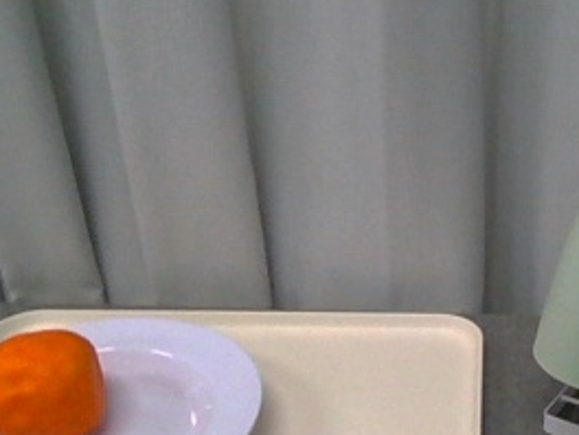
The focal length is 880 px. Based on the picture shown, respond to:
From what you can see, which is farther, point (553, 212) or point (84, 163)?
point (84, 163)

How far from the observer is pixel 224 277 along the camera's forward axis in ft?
2.375

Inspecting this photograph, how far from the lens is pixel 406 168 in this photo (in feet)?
2.147

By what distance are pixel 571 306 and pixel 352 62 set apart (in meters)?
0.245

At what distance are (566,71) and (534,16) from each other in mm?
44

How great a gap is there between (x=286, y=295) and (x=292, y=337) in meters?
0.053

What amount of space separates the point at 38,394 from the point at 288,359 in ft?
0.615

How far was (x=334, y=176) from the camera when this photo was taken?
672 mm

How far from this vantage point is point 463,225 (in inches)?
26.60

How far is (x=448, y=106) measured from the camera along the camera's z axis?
0.638 meters

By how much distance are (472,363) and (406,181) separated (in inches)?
5.71

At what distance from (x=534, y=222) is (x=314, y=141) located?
180mm

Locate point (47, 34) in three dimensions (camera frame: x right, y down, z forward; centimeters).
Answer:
(-16.9, -12.8, 68.7)

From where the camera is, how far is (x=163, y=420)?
1.935 ft

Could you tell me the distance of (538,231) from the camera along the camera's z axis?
670 mm

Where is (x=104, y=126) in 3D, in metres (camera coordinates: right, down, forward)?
(-0.135, -0.066, 0.701)

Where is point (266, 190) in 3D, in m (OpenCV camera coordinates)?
(-0.016, -0.020, 0.700)

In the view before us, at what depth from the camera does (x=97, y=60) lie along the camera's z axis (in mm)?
678

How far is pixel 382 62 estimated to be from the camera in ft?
2.042

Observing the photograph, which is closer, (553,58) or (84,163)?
(553,58)
